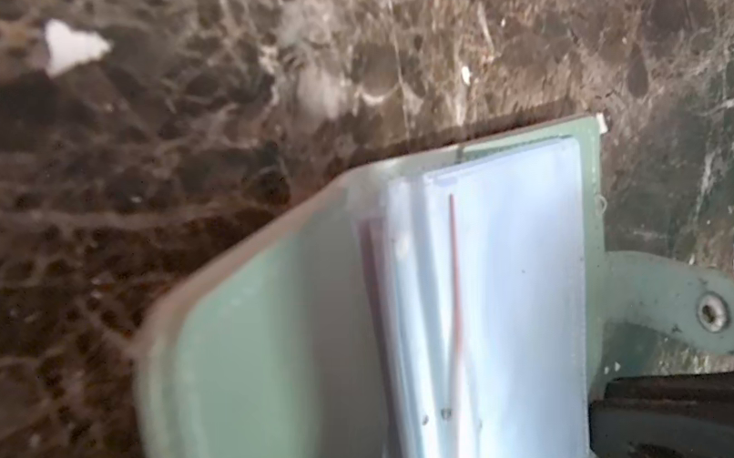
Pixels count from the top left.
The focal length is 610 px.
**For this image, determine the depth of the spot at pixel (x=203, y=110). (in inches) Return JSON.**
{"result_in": 4.1}

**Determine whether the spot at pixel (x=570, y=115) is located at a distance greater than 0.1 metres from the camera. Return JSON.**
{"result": true}

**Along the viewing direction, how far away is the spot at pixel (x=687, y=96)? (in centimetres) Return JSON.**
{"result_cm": 23.0}

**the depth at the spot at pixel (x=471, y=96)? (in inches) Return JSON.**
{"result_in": 5.7}

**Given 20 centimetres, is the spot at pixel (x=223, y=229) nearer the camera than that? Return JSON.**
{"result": true}

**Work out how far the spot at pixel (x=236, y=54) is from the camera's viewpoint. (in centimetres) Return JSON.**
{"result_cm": 10.6}

